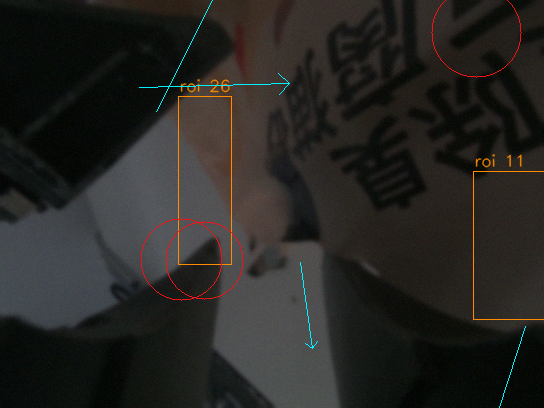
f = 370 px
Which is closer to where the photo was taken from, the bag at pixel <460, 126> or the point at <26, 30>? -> bag at pixel <460, 126>
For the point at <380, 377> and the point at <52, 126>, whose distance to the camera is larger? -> point at <52, 126>
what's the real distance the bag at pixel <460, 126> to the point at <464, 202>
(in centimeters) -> 1.8
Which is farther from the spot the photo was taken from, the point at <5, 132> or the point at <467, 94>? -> point at <5, 132>
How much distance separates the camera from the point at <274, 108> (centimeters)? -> 13.0
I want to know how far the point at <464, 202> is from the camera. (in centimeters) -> 8.8
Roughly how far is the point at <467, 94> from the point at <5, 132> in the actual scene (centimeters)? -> 12.6
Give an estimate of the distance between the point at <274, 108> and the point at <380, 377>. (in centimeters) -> 9.2
